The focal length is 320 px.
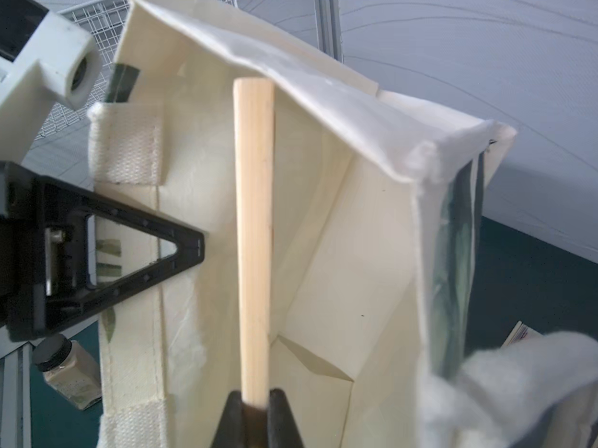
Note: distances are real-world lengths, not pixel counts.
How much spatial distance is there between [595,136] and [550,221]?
5.04 inches

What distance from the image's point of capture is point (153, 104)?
0.161 metres

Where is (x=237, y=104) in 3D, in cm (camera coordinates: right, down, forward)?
(-1.3, -2.2, 6.4)

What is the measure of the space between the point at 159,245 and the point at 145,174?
0.037 meters

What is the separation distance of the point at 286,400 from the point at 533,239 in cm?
60.6

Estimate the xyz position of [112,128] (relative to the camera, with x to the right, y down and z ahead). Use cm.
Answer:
(-9.6, -4.6, 15.2)

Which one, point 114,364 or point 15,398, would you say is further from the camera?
point 15,398

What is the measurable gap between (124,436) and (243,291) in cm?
15.2

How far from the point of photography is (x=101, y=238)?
15.7cm

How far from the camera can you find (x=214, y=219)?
18.8 centimetres

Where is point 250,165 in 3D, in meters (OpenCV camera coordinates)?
(-0.011, -0.011, 0.067)

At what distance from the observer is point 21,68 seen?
138 mm

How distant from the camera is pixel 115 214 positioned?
15.2 centimetres

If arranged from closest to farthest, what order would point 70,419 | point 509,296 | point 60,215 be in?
point 60,215
point 70,419
point 509,296

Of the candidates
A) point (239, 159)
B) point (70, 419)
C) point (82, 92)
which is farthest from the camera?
point (70, 419)

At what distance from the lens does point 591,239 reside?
0.519 m

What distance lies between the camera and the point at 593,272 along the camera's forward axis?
51.7 cm

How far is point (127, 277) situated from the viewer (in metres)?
0.160

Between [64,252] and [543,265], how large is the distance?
605mm

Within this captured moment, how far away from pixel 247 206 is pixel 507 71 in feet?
1.822

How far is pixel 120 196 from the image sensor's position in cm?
16.0

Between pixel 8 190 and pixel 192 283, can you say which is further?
pixel 192 283
